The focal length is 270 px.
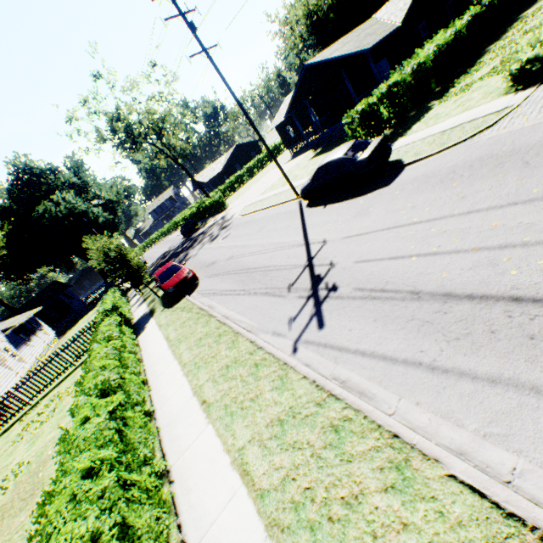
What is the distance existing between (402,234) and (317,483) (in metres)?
5.86

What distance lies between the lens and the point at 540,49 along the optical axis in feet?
29.7

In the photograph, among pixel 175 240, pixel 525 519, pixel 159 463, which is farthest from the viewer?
pixel 175 240

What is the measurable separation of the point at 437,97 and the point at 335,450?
19.3 meters

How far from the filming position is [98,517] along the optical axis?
345 cm

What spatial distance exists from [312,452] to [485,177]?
7.49 metres

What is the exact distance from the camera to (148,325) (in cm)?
1484

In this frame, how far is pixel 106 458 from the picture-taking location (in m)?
4.57

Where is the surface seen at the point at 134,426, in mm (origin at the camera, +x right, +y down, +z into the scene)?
(-3144, 3553, 6230)

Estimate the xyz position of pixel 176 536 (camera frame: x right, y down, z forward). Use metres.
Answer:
(-1.40, 3.88, 3.97)

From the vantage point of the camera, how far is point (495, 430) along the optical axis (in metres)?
3.06

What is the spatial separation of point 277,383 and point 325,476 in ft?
6.65

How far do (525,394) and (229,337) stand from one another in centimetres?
663

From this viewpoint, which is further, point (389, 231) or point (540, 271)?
point (389, 231)

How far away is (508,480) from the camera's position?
2717mm

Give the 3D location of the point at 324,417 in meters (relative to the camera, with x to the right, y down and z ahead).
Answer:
(0.84, 2.32, 4.32)

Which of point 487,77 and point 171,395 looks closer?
point 171,395

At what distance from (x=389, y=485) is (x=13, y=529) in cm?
1050

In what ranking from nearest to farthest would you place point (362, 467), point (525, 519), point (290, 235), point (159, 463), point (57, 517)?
point (525, 519) < point (362, 467) < point (57, 517) < point (159, 463) < point (290, 235)

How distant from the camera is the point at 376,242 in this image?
7.59m

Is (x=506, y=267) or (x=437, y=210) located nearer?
(x=506, y=267)

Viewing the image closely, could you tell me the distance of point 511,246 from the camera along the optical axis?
15.8 feet

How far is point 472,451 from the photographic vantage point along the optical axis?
3047 millimetres
